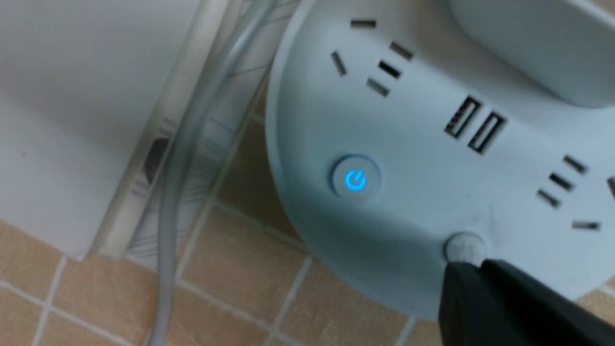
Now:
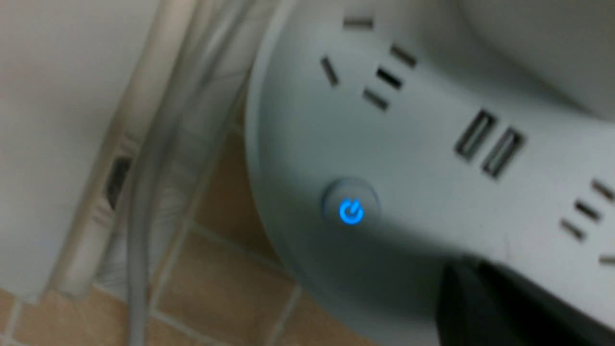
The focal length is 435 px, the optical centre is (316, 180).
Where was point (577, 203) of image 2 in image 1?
[552, 175]
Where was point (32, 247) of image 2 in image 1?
[83, 213]
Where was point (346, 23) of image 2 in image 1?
[352, 23]
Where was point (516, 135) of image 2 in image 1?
[498, 118]
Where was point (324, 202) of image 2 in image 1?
[332, 175]
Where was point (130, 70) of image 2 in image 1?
[171, 62]
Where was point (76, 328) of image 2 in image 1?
[109, 297]
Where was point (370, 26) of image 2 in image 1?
[373, 25]
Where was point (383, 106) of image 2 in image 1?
[384, 93]
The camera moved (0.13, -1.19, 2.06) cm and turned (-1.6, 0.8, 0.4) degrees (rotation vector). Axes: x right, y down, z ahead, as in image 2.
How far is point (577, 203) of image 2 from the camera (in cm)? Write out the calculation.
Same point in image 1: (552, 175)
Lens distortion: small
With the camera's turn undone = (552, 175) rotated by (1.6, -0.8, -0.4) degrees = (544, 161)
Parallax in y = 161 - 203 = -42 px
Pixels from centre = 161 - 180 = -19 px
Depth = (focal length * move down - pixels from centre * move ahead) / parallax = (435 * (-1.19) - (-19) * 2.06) / (-42) = (-517.65 - (-39.14)) / (-42) = -478.51 / (-42) = 11.4 cm
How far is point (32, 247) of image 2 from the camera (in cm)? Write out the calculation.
Same point in image 1: (83, 213)
Lens distortion: small
With the camera's turn undone = (83, 213) rotated by (1.6, -0.8, -0.4) degrees = (76, 203)
Parallax in x = 76 - 32 = 44 px
Pixels from centre = 76 - 316 = -240 px
Depth = (focal length * move right - pixels from centre * move ahead) / parallax = (435 * 0.13 - (-240) * 2.06) / 44 = (56.55 - (-494.4)) / 44 = 550.95 / 44 = 12.5 cm
